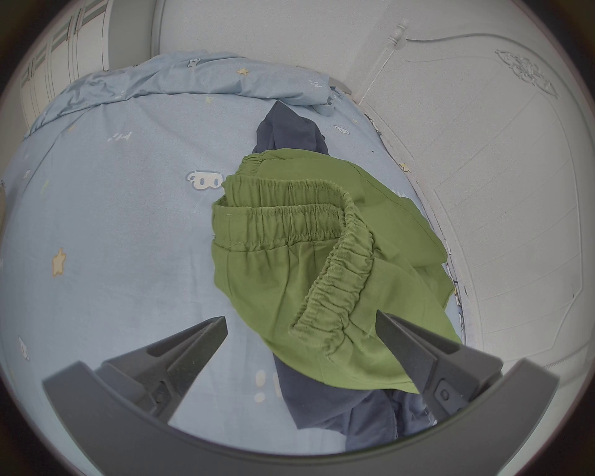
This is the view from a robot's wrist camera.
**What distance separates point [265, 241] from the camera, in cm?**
11.9 centimetres

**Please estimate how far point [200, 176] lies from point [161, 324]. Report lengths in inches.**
7.3 inches

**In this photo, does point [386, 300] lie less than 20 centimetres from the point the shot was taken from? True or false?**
true

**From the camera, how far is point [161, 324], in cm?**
11.2 centimetres

